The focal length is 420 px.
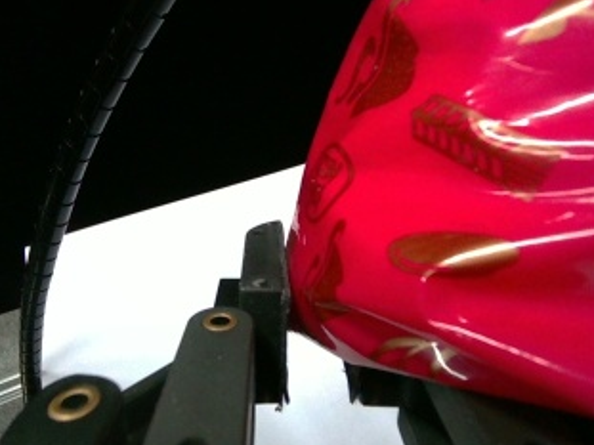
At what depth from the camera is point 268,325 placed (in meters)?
0.079

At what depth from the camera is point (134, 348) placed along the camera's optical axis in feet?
0.839

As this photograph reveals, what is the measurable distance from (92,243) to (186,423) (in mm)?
351

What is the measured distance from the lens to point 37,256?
188mm

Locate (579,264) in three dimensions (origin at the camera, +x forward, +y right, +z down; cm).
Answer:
(4.8, 3.1, 0.5)

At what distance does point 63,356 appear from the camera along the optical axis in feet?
0.821

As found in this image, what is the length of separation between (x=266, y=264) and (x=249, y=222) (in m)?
0.299

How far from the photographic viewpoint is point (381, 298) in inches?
2.26

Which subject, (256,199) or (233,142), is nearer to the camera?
(256,199)

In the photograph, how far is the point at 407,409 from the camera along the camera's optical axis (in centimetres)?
7.4

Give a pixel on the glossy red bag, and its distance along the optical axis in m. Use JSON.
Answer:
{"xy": [482, 188], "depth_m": 0.053}

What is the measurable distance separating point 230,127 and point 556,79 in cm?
74.7

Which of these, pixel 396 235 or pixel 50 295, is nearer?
pixel 396 235

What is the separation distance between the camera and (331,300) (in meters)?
0.063

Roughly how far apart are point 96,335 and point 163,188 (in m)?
0.554

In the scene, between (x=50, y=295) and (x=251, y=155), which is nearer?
(x=50, y=295)

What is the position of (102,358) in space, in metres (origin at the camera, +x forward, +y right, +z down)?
(0.249, -0.121, 0.084)

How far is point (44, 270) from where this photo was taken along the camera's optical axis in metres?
0.193
